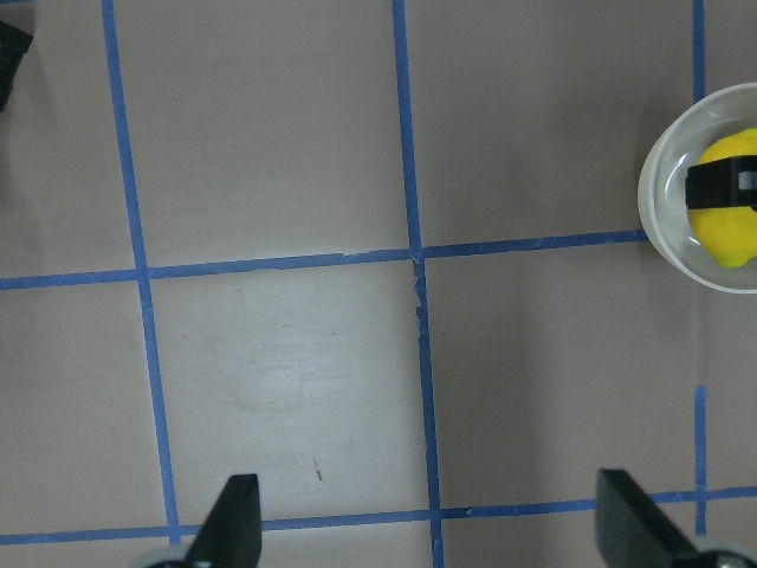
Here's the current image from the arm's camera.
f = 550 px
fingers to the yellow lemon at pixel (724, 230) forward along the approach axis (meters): 0.265
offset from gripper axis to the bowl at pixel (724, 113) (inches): right by 9.8, up by 6.3
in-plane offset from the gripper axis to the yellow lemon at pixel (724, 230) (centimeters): right by 24.5, up by 7.1
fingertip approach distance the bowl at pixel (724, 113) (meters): 0.284
